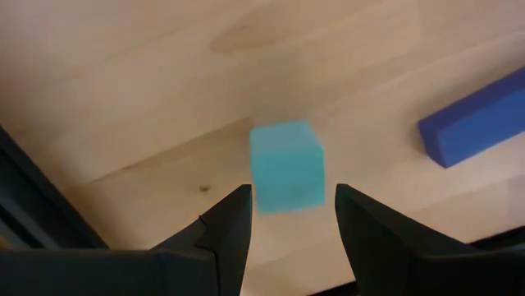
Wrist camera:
How far are the pincers' tips from the mint-green cube @ (285, 167)? -> 1.5 cm.
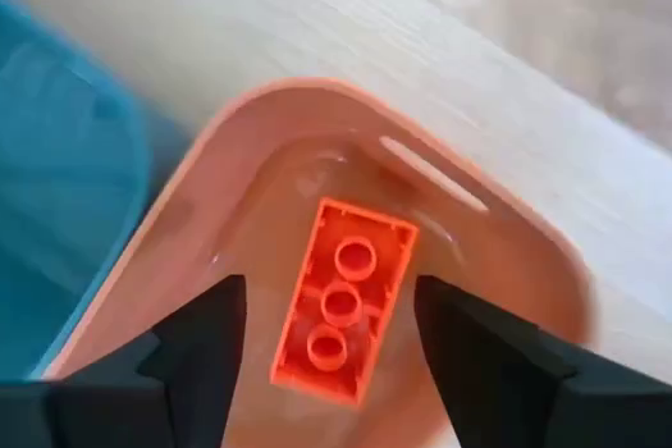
How far are the pincers' tips from the orange-red brick @ (342, 302)? -> 1.8 cm.
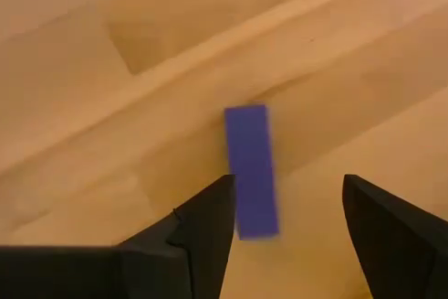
How far are the pincers' tips from the purple bar @ (250, 171)? -> 7.4 cm.
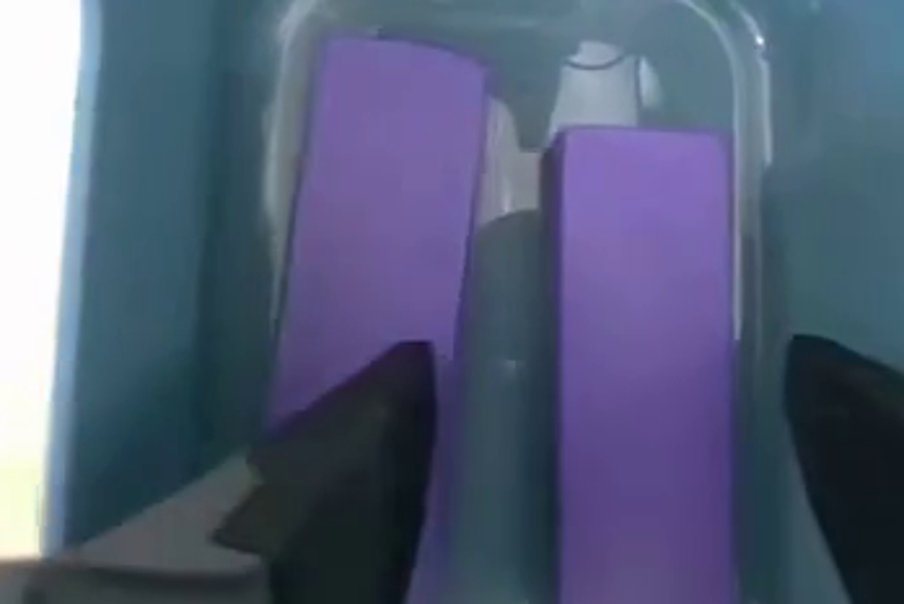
How far are the pincers' tips from the blue tray @ (148, 296)? -> 5.8 cm.
